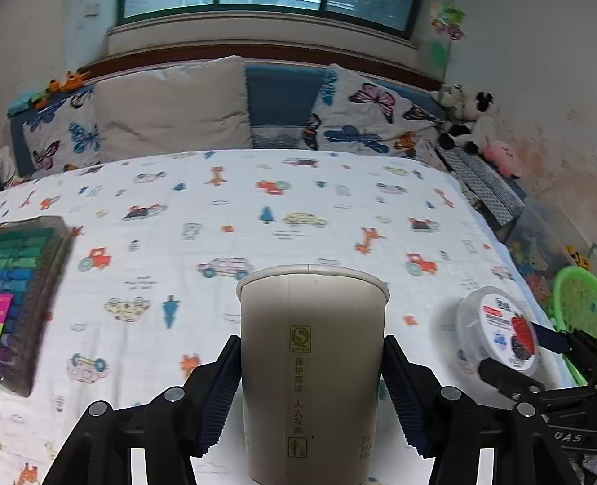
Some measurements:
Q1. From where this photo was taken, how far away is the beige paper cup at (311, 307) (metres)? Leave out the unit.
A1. 0.091

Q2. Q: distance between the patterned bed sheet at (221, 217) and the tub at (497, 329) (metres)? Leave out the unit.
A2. 0.301

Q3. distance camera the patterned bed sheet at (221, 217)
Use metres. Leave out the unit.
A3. 0.317

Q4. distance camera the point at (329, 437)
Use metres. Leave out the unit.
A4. 0.078

